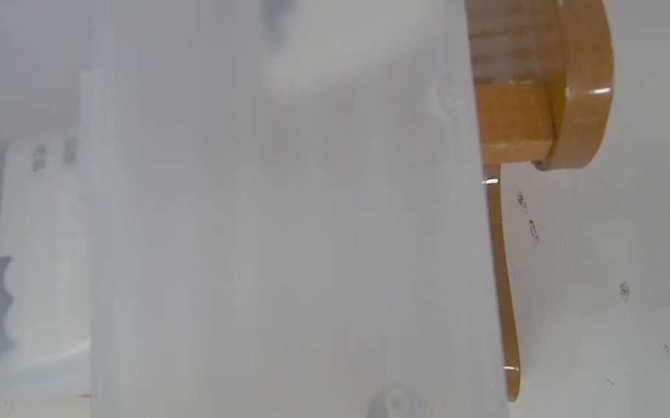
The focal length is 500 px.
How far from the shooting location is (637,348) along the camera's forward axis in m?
0.269

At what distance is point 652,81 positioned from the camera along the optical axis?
33.8cm

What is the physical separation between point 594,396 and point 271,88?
0.235 meters

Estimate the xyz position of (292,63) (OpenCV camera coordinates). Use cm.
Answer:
(-0.9, -2.8, 10.4)

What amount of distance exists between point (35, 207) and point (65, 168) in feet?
0.040

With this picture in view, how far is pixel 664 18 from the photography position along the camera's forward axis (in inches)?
14.19

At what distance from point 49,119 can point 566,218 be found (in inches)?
10.48

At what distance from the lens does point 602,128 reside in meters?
0.134

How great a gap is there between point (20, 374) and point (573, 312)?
0.259 metres

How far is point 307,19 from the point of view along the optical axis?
108 millimetres

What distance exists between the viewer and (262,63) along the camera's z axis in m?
0.103

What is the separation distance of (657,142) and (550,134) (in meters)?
0.220

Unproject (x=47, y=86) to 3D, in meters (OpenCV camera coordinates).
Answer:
(-0.083, -0.033, 0.135)

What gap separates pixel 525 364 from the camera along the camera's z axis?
0.871ft

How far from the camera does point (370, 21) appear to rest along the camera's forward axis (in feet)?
0.355

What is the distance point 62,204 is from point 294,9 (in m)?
0.072

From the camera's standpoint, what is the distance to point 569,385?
0.262m

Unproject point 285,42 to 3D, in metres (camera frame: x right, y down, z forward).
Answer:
(-0.011, -0.032, 0.106)
